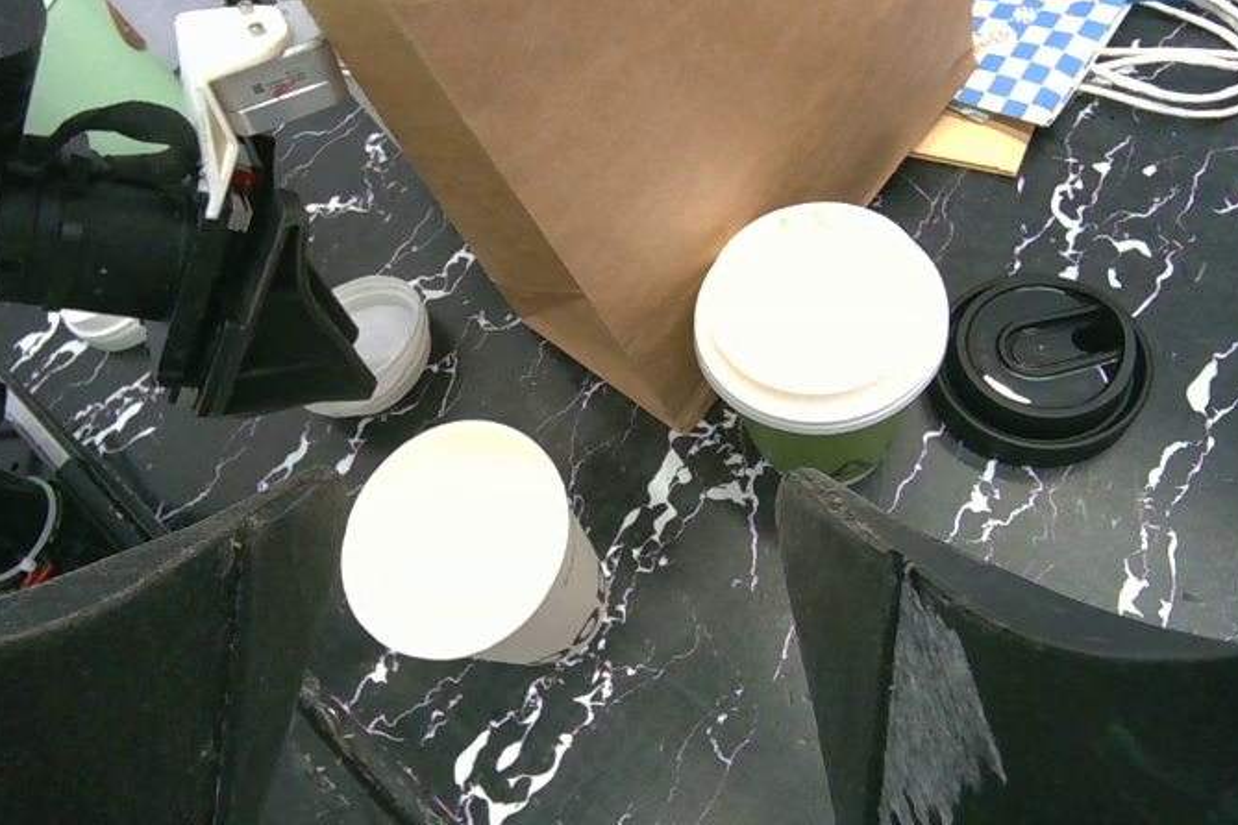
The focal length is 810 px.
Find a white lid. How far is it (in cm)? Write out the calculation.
Pixel: (822, 311)
Endpoints: (696, 319), (948, 319)
Size in pixels = 948 - 696 = 252 px
True size: about 8.7 cm
Depth = focal length * true size / size in pixels = 810 * 8.7 / 252 = 28.0 cm
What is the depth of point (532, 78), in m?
0.223
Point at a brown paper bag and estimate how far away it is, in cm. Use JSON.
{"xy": [631, 89], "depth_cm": 25.1}
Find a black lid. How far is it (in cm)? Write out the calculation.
Pixel: (1039, 389)
Endpoints: (1021, 464), (1069, 279)
Size in pixels = sqrt((1069 - 1021)^2 + (464 - 279)^2) = 191 px
True size: about 8.7 cm
Depth = focal length * true size / size in pixels = 810 * 8.7 / 191 = 36.9 cm
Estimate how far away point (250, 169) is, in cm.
29.7
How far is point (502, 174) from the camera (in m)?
0.236
